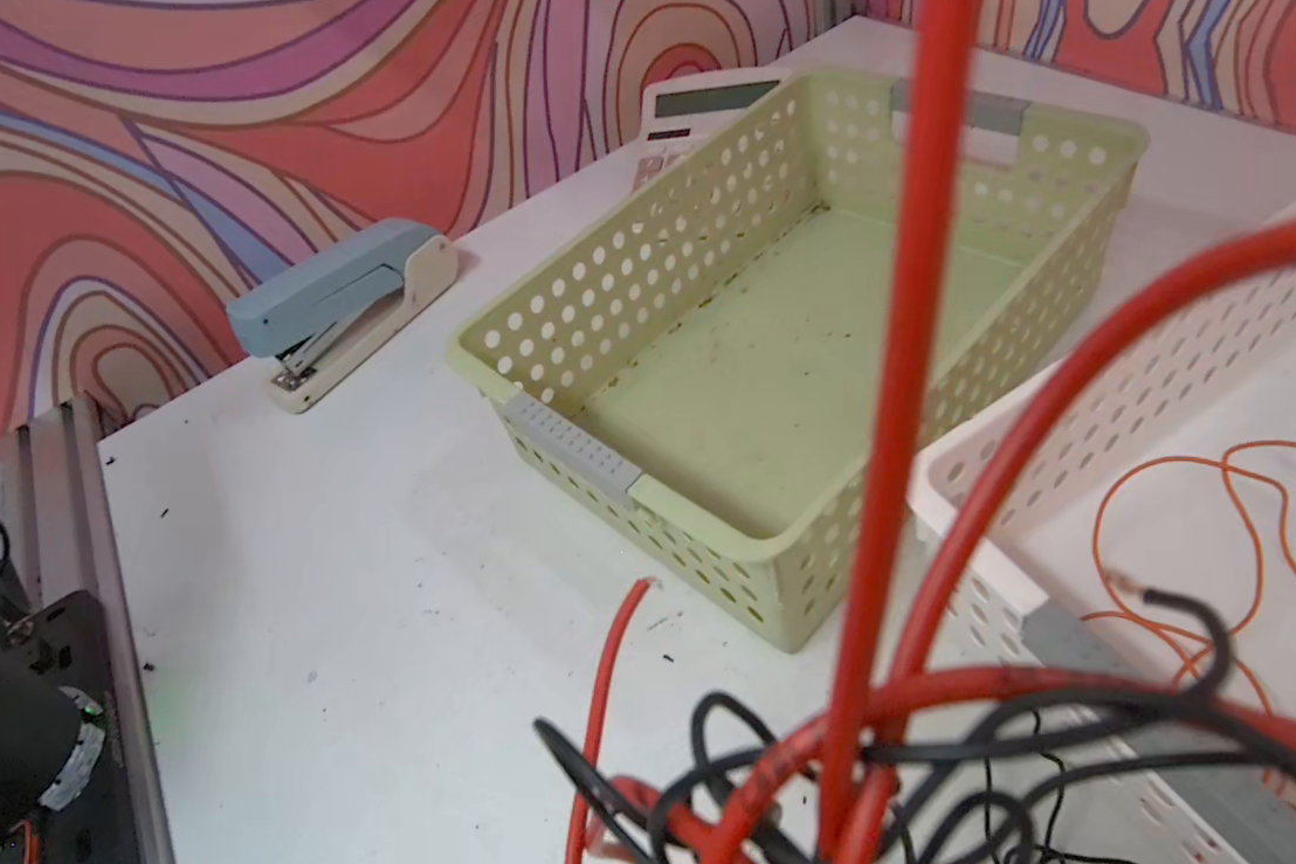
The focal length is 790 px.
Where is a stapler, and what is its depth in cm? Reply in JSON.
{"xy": [314, 323], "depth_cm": 49.5}
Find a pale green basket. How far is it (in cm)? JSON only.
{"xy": [673, 361], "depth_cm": 46.0}
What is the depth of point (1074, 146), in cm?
39.3
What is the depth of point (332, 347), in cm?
51.9
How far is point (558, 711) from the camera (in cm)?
33.4
